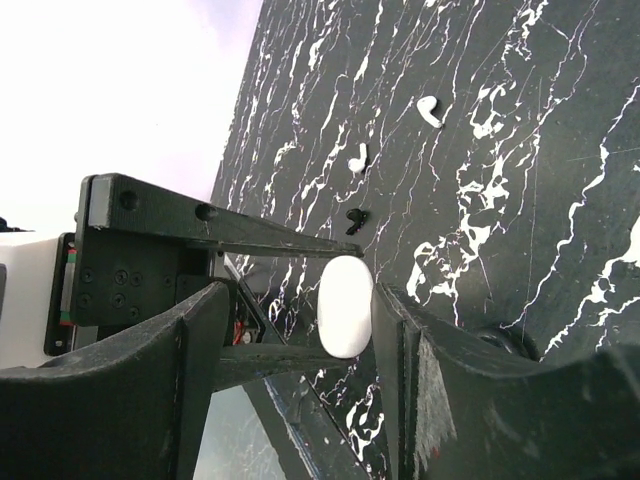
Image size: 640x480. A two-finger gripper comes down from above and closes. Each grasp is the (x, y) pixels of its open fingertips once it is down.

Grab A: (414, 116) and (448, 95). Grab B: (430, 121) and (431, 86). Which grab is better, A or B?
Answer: A

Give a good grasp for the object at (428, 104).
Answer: [[412, 112], [449, 103]]

